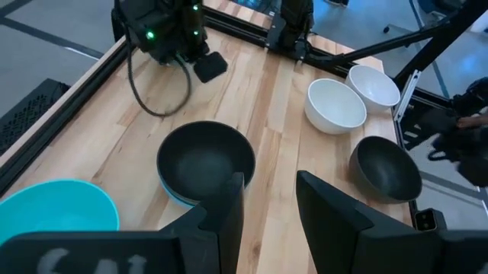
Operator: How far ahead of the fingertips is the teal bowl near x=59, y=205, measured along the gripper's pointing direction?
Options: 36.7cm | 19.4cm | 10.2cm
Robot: 19.4cm
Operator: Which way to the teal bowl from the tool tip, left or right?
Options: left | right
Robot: left
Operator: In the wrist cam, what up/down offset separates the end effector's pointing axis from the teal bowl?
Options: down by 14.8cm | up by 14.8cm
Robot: down by 14.8cm
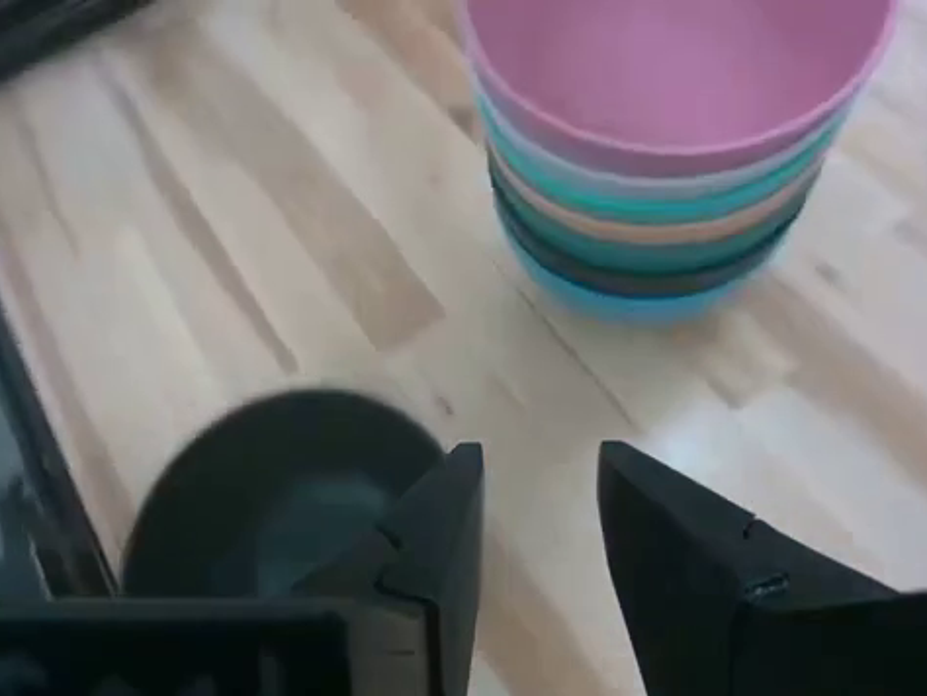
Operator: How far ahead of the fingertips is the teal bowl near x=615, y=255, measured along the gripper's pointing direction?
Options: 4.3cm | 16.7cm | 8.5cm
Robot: 16.7cm
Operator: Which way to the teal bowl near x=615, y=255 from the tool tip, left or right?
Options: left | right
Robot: right
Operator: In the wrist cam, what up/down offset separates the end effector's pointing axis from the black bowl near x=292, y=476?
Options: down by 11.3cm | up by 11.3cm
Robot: down by 11.3cm
